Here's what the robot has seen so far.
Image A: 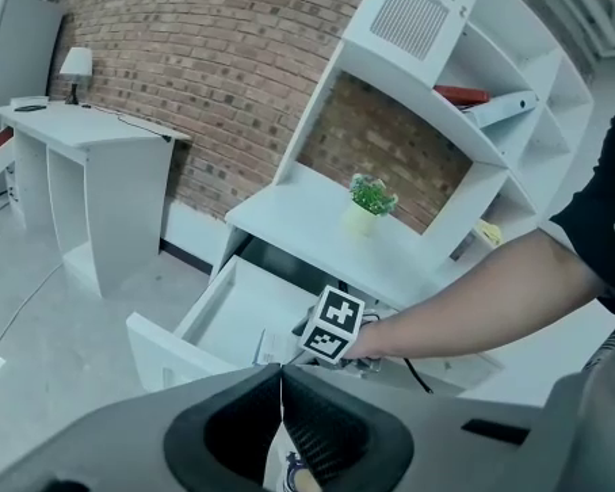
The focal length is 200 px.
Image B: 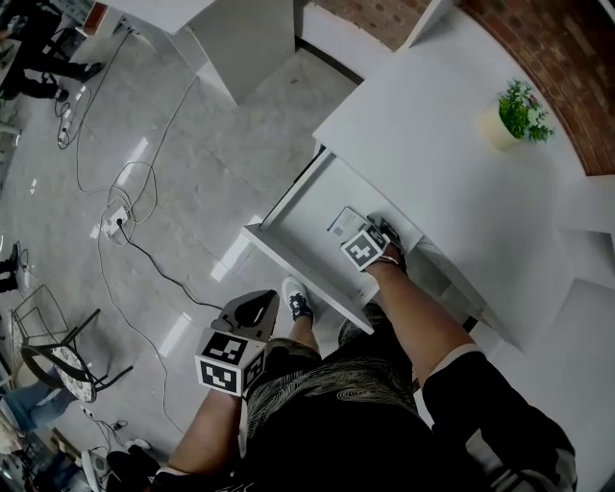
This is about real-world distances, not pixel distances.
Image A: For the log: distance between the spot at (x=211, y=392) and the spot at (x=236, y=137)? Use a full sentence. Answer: The actual distance between the spot at (x=211, y=392) and the spot at (x=236, y=137) is close to 106.8 centimeters.
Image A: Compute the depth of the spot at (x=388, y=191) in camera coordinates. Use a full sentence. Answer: The z-distance from the camera to the spot at (x=388, y=191) is 96.6 centimeters.
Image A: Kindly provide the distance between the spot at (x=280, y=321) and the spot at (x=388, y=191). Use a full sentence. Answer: Between the spot at (x=280, y=321) and the spot at (x=388, y=191), the distance is 80.7 centimeters.
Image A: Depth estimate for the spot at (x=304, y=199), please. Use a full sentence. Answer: The camera sees the spot at (x=304, y=199) at a depth of 70.5 centimeters.
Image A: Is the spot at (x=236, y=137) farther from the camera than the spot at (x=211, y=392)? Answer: Yep.
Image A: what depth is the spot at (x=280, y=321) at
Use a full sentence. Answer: Along the camera's viewing axis, the spot at (x=280, y=321) is 47.3 centimeters out.
